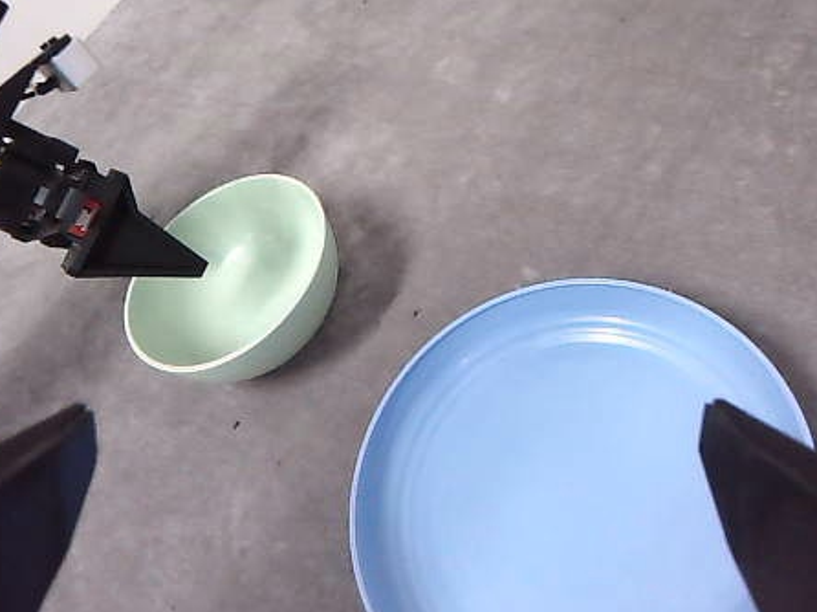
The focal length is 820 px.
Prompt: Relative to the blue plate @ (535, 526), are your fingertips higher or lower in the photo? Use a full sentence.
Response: In the photo, the fingertips appear higher than the blue plate @ (535, 526).

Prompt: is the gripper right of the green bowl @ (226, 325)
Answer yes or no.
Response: yes

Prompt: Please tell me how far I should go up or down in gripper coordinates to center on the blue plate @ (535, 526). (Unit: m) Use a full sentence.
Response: The up/down move of the end effector in its own frame that lines it up with the blue plate @ (535, 526) is 0.182 m down.

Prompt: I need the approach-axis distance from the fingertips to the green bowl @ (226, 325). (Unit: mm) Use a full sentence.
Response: Along the tool axis, the green bowl @ (226, 325) sits beyond the tool tip by 364 mm.

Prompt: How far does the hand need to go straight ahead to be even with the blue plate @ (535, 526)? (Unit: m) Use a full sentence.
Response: The axial distance from the jaws to the blue plate @ (535, 526) is 0.189 m.

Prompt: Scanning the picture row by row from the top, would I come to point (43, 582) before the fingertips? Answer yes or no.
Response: No.

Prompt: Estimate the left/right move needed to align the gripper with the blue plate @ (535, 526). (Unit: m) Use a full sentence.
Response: Measured sideways from the fingers, the position of the blue plate @ (535, 526) is 0.060 m right.

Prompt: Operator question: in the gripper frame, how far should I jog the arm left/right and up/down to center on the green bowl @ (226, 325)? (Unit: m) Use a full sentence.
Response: The alignment correction needed for the green bowl @ (226, 325) in the end effector's frame is 0.109 m left and 0.174 m down.

